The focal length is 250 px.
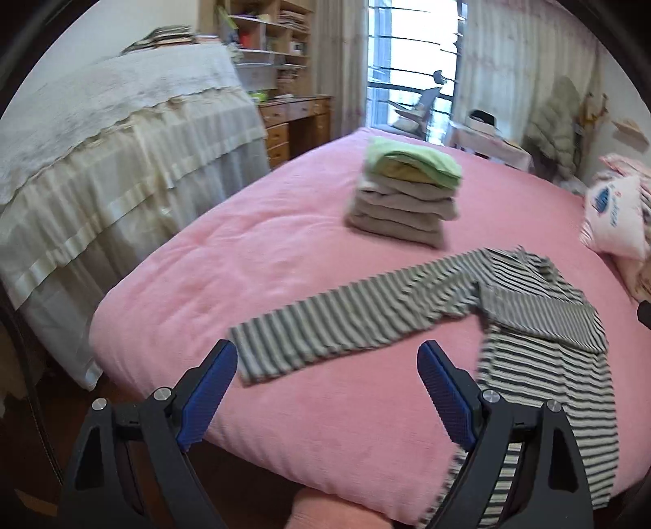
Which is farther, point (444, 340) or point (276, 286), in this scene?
point (276, 286)

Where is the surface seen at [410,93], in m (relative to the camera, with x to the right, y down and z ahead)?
(0.875, -1.865, 1.960)

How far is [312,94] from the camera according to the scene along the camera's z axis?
211.0cm

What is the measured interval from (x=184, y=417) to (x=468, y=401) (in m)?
0.092

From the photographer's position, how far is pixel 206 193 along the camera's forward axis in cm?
103.3

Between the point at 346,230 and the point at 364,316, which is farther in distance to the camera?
the point at 346,230

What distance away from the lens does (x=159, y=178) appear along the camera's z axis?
761 mm

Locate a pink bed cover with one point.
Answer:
[285,227]

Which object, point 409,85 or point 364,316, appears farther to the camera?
point 409,85

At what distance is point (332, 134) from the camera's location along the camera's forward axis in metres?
2.291

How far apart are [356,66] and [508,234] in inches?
88.98

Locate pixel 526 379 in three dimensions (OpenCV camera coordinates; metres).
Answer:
(0.318, 0.164, 0.275)

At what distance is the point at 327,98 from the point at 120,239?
2199 mm

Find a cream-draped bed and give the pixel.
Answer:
(101,154)

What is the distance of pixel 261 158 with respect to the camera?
4.457 feet

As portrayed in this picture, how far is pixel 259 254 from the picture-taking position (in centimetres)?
47.3

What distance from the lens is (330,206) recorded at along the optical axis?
62.6 cm

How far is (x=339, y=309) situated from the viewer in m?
0.383

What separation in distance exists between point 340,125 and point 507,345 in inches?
99.23
